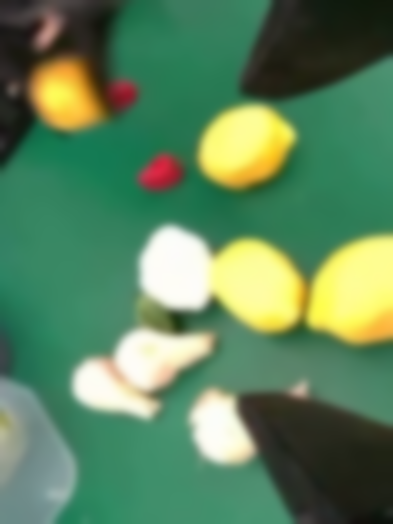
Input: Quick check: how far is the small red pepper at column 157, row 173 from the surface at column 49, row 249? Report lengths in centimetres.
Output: Around 14.8cm, point to point.
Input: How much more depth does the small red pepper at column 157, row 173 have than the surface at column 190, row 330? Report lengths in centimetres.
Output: 7.2cm.
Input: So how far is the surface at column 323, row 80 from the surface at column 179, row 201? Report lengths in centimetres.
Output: ~29.6cm
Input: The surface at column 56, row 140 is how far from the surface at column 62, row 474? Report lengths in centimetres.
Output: Just about 38.8cm.
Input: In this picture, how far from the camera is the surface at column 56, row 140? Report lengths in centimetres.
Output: I'd estimate 54.9cm.
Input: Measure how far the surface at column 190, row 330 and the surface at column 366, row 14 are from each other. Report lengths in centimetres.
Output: They're about 26.3cm apart.
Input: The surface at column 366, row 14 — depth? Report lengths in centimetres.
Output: About 7.8cm.
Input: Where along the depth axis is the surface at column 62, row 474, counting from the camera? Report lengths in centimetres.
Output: 30.8cm, roughly.
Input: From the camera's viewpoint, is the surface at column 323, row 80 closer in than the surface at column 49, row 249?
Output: yep
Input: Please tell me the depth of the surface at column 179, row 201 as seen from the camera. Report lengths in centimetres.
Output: Approximately 38.9cm.
